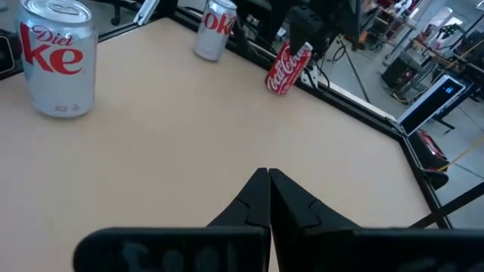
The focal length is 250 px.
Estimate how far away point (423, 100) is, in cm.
197.3
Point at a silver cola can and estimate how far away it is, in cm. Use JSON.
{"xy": [57, 34], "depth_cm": 22.9}
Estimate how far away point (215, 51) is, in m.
0.55
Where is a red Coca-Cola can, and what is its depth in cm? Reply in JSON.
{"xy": [290, 64], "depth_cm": 53.3}
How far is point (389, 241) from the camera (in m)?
0.03
